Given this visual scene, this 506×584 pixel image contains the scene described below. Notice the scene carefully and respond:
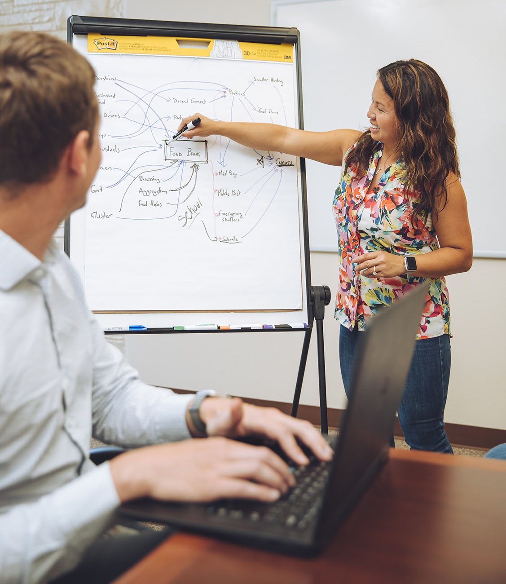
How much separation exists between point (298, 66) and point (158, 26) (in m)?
0.46

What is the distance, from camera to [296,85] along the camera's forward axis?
167 cm

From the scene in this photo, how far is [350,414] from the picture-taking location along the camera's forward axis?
0.41 meters

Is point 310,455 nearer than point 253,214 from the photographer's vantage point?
Yes

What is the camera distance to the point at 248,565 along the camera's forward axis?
431mm

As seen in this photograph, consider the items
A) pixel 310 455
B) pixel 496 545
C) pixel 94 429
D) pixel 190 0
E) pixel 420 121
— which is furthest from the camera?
pixel 190 0

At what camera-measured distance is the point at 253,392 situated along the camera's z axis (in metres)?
2.75

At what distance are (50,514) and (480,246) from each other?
2148mm

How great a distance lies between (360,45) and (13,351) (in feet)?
7.31

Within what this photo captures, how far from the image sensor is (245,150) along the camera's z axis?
162 centimetres

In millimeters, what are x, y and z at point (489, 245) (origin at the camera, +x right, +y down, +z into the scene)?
(1038, -202, 2232)

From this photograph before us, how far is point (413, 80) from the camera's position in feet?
4.75

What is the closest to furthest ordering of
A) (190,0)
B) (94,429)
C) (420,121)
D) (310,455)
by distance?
(310,455), (94,429), (420,121), (190,0)

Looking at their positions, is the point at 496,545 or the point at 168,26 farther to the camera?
the point at 168,26

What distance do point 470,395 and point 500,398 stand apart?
13cm

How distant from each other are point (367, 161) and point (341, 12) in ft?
3.69

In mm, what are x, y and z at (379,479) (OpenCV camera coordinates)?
(151, 225, 609)

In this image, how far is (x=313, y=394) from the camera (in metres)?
2.64

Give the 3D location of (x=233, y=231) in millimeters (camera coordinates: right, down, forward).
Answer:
(-61, -190, 1600)

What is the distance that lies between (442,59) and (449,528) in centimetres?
218

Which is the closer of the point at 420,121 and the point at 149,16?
the point at 420,121

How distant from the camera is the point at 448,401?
238 cm

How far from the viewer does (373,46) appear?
2.29 m
